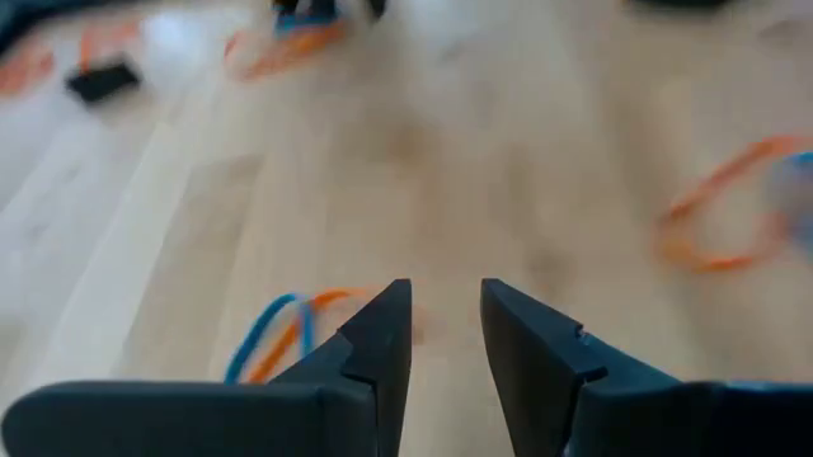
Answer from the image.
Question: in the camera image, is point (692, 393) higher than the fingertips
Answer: No

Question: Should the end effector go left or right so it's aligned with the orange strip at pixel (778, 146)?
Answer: Right

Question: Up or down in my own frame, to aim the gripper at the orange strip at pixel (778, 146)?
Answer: Up

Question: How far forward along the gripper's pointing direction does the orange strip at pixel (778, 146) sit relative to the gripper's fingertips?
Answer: 79 millimeters

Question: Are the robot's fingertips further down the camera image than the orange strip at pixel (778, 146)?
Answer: Yes

